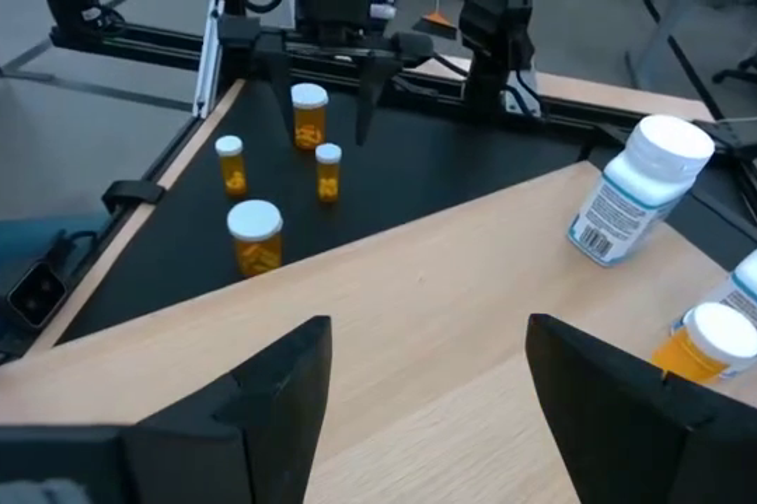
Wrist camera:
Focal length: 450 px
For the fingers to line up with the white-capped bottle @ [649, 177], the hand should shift 13.2 centimetres right.
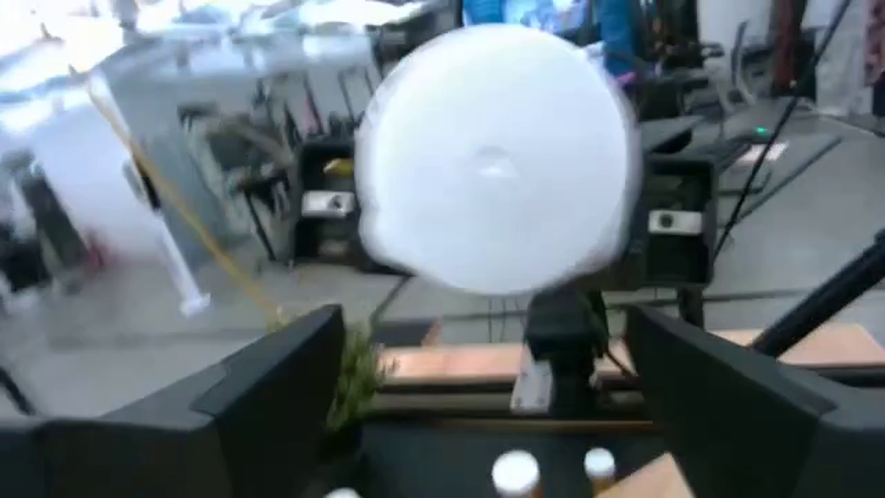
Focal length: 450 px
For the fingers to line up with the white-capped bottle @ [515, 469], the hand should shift 5.7 centimetres right.
